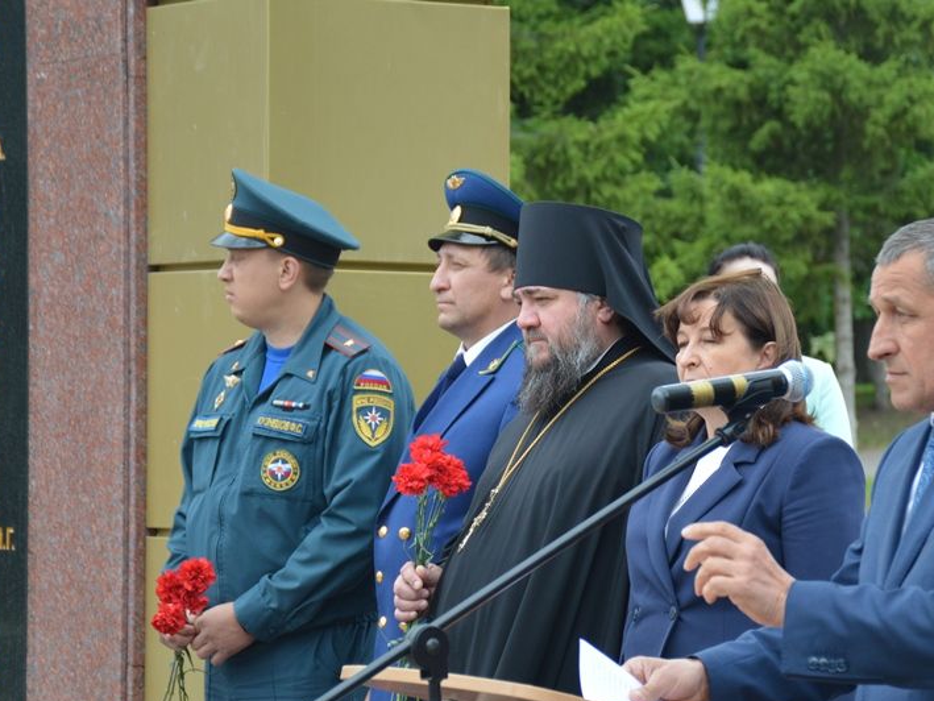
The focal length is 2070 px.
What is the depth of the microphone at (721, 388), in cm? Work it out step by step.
Edges: (652, 408), (811, 376)
Physical size parallel to the image plane ≈ 27.3 cm
Size in pixels = √((811 − 652)² + (408 − 376)²) = 162 px
Distance from the camera = focal length × physical size / size in pixels = 2070 × 27.3 / 162 = 348.8 cm
